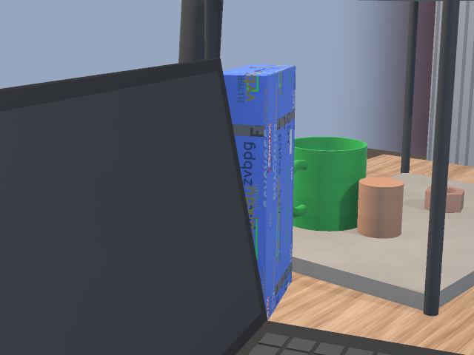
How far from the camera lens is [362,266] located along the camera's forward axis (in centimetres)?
61.5

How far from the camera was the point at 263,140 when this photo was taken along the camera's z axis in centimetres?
50.1

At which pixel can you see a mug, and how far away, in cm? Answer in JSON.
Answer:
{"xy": [327, 182], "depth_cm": 70.2}

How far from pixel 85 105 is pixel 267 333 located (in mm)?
224

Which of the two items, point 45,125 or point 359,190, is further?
point 359,190

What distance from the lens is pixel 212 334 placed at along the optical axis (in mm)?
435

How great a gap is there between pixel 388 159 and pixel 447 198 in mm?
358

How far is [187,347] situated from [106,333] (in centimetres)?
7.8

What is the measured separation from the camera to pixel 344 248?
2.169 ft

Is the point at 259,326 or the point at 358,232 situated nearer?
the point at 259,326

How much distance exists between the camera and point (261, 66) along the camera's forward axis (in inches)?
22.35

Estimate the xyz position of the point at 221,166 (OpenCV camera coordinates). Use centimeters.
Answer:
(-1.0, -0.7, 47.0)

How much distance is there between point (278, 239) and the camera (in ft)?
1.821

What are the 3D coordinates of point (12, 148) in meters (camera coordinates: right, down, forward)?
(-0.091, -0.012, 0.293)

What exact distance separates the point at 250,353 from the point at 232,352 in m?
0.013

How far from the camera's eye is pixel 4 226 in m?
0.284

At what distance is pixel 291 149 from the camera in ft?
1.906

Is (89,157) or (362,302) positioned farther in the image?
(362,302)
